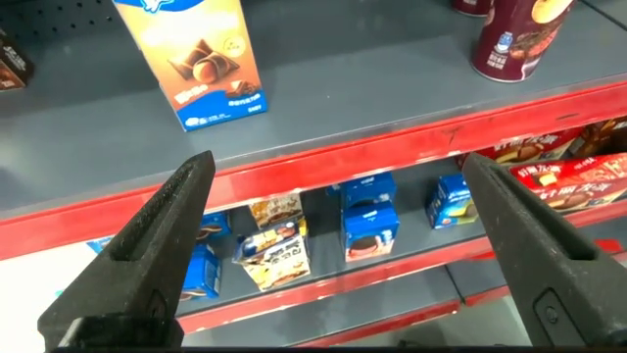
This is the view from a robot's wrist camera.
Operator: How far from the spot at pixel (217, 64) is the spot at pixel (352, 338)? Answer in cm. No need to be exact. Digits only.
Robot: 95
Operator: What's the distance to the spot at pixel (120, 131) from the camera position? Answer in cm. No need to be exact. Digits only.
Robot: 33
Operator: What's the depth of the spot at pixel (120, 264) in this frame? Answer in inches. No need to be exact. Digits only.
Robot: 3
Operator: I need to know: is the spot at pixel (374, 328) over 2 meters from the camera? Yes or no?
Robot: No.
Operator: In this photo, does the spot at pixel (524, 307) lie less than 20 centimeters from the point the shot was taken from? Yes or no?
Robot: Yes.
